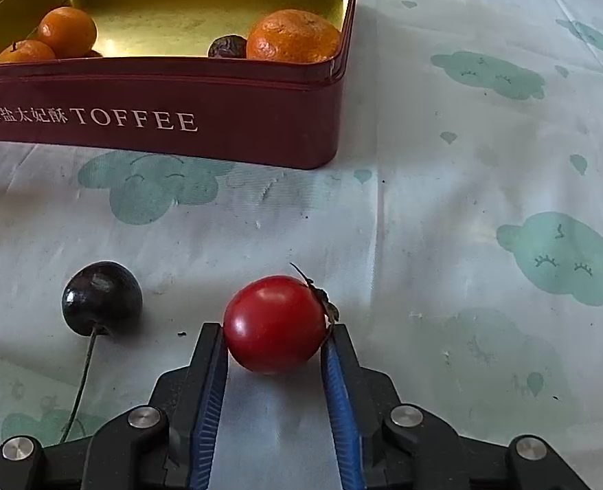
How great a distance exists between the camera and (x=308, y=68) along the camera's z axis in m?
0.135

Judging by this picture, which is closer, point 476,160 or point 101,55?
point 476,160

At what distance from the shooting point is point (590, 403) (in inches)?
4.84

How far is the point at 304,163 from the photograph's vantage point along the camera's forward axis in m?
0.172

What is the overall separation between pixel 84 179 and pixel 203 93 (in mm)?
71

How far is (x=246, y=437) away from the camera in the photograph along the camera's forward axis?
12.0 cm

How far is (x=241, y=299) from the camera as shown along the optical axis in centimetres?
11.5

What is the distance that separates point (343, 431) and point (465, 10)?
300mm

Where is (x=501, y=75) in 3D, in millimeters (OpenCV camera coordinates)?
(122, -100, 219)

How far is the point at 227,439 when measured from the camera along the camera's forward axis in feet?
0.390

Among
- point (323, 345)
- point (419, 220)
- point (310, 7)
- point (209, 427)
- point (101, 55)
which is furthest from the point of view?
point (310, 7)

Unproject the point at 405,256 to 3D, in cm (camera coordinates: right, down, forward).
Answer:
(3.9, 0.4, 15.4)

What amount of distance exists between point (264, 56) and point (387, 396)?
0.131m

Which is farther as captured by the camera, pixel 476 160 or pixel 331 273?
pixel 476 160

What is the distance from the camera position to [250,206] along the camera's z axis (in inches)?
6.44

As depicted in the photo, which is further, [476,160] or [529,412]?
[476,160]

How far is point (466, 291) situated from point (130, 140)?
0.502 ft

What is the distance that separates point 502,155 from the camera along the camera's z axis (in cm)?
18.3

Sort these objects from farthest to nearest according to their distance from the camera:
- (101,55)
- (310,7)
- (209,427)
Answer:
1. (310,7)
2. (101,55)
3. (209,427)

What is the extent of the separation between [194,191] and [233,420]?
0.091m

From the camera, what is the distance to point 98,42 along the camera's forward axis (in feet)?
0.762

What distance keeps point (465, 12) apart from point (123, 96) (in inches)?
9.84

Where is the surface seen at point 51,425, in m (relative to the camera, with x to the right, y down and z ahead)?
(-0.083, 0.062, 0.116)
